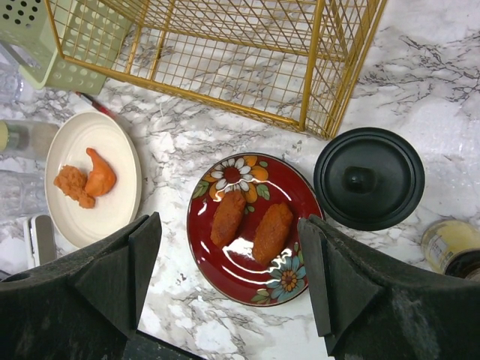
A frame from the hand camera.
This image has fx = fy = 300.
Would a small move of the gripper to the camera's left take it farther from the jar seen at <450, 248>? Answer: Yes
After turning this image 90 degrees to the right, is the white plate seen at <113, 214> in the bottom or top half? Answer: Top
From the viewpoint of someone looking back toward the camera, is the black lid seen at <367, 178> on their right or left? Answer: Left
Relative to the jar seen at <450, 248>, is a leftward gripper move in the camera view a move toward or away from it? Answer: Away from
